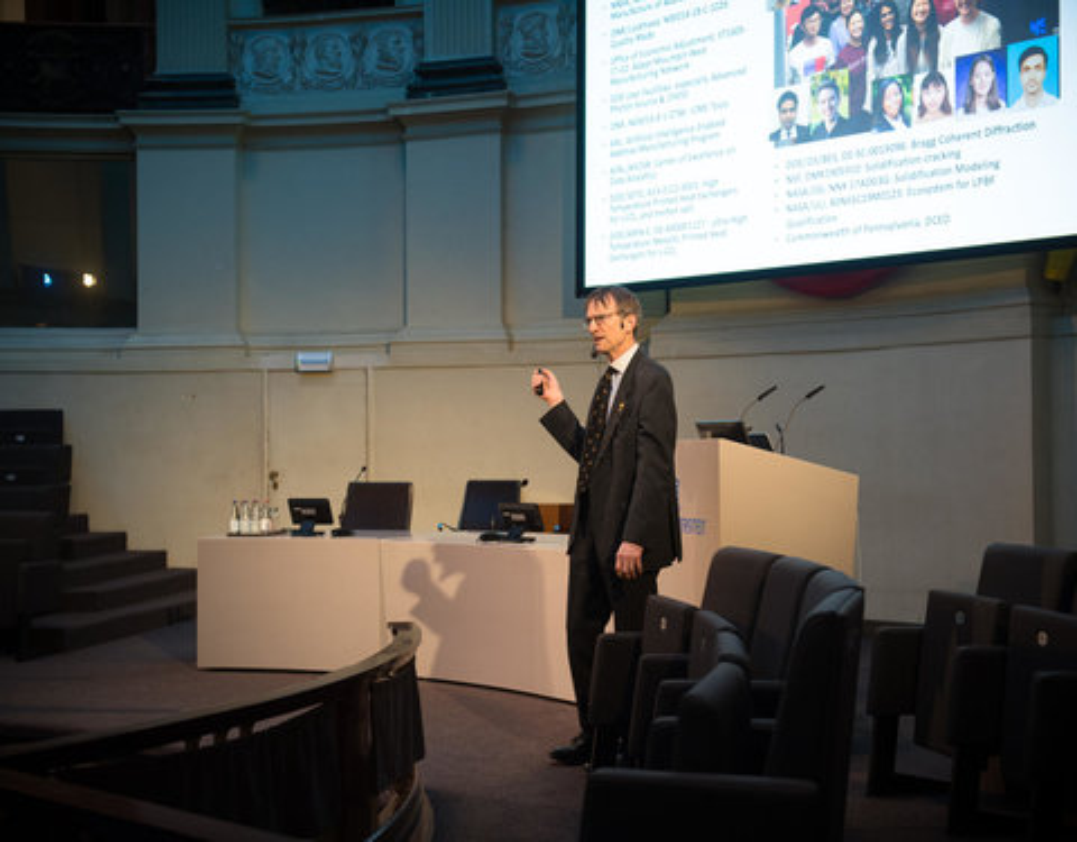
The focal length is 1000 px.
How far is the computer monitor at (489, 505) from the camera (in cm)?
583.2
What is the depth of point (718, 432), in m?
4.04
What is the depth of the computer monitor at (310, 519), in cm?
528.9
